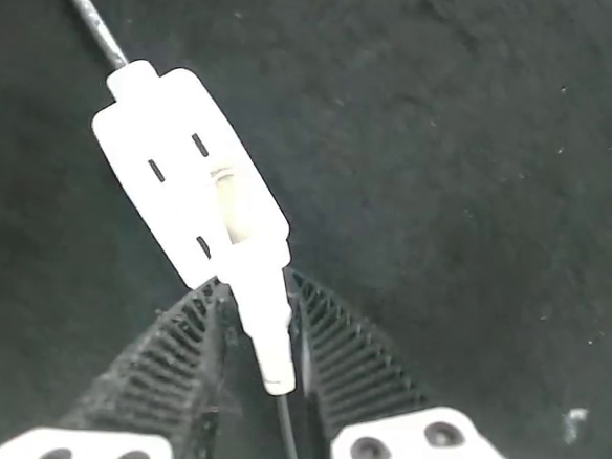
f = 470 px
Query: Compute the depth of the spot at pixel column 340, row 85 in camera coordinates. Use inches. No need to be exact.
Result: Approximately 5 inches
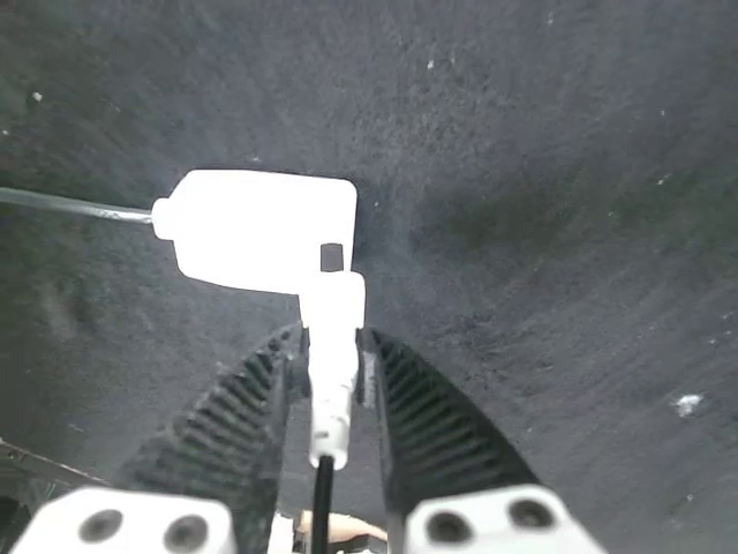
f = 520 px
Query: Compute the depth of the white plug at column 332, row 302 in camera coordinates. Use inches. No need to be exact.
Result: Approximately 5 inches
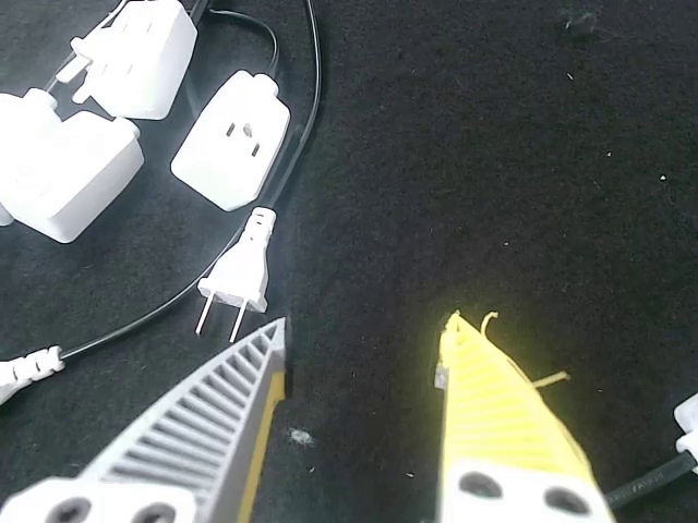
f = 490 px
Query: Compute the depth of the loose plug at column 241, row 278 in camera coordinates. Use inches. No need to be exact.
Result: Approximately 7 inches
